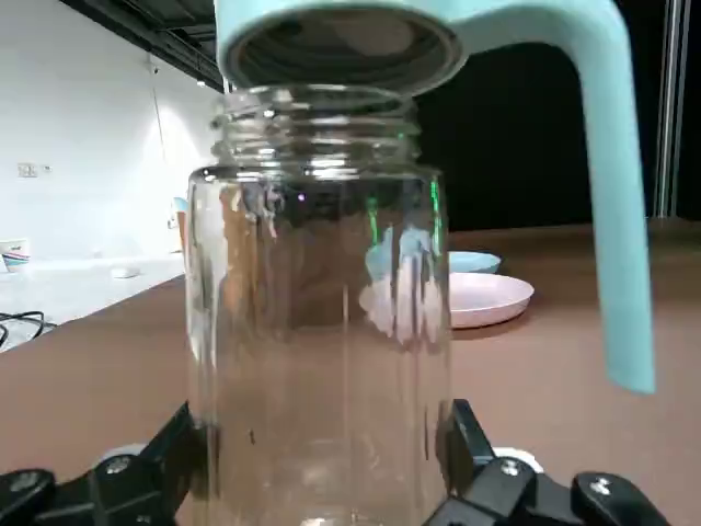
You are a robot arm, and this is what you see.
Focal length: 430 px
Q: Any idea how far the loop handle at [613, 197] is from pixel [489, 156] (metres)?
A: 1.162
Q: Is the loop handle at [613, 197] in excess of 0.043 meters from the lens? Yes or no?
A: yes
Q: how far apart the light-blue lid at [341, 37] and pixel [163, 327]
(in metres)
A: 0.489
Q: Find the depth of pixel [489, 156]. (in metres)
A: 1.166
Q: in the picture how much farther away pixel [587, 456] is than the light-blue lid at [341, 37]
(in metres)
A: 0.121
